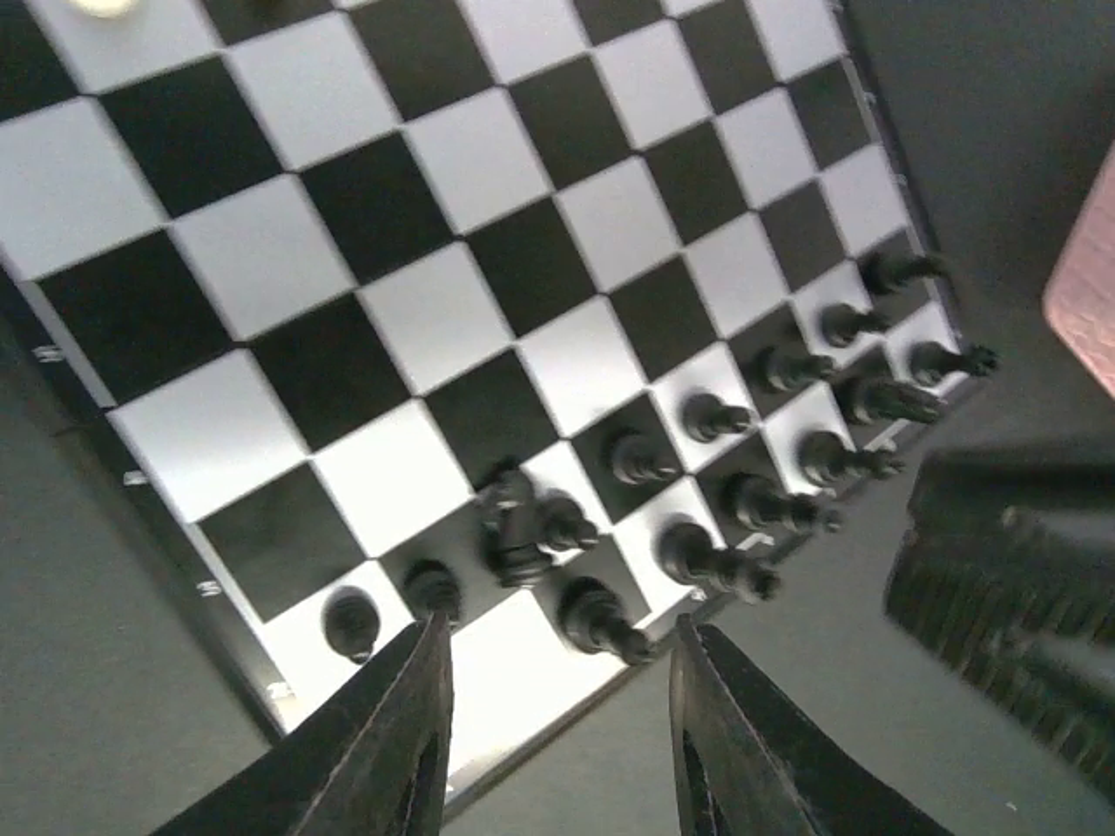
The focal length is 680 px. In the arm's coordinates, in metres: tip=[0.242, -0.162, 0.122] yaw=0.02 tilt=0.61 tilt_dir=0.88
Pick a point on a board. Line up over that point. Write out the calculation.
Board: at (351, 256)
Where the gripper would land: (418, 546)
Gap right in the image ~ -0.018 m
Gap up in the image ~ 0.076 m
Image right, in the arm's axes = (cos(yaw), sin(yaw)) = (cos(0.02), sin(0.02)) = (1.000, 0.020)
Image up, in the arm's axes = (-sin(yaw), cos(yaw)) = (-0.020, 1.000)
Move = gap right * image right + gap up * image up = -0.018 * (1.000, 0.020) + 0.076 * (-0.020, 1.000) = (-0.020, 0.076) m
Target = tip + move = (0.242, -0.162) + (-0.020, 0.076) = (0.222, -0.086) m
Length of the move = sqrt((-0.020)**2 + 0.076**2) = 0.079 m
Lined up before moving (within 0.02 m)? 0.079 >= 0.02, so no
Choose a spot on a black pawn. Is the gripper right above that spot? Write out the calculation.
Black pawn: at (594, 622)
Where the gripper would land: (418, 546)
Gap right in the image ~ 0.048 m
Gap up in the image ~ -0.023 m
Image right, in the arm's axes = (cos(yaw), sin(yaw)) = (cos(0.02), sin(0.02)) = (1.000, 0.020)
Image up, in the arm's axes = (-sin(yaw), cos(yaw)) = (-0.020, 1.000)
Move = gap right * image right + gap up * image up = 0.048 * (1.000, 0.020) + (-0.023) * (-0.020, 1.000) = (0.048, -0.022) m
Target = tip + move = (0.242, -0.162) + (0.048, -0.022) = (0.290, -0.184) m
Length of the move = sqrt(0.048**2 + (-0.022)**2) = 0.053 m
Lined up (within 0.02 m)? 0.053 >= 0.02, so no
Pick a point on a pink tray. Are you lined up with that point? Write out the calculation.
Pink tray: at (1082, 286)
Where the gripper would land: (418, 546)
Gap right in the image ~ 0.287 m
Gap up in the image ~ 0.095 m
Image right, in the arm's axes = (cos(yaw), sin(yaw)) = (cos(0.02), sin(0.02)) = (1.000, 0.020)
Image up, in the arm's axes = (-sin(yaw), cos(yaw)) = (-0.020, 1.000)
Move = gap right * image right + gap up * image up = 0.287 * (1.000, 0.020) + 0.095 * (-0.020, 1.000) = (0.285, 0.101) m
Target = tip + move = (0.242, -0.162) + (0.285, 0.101) = (0.527, -0.061) m
Length of the move = sqrt(0.285**2 + 0.101**2) = 0.302 m
Lined up (within 0.02 m)? 0.302 >= 0.02, so no
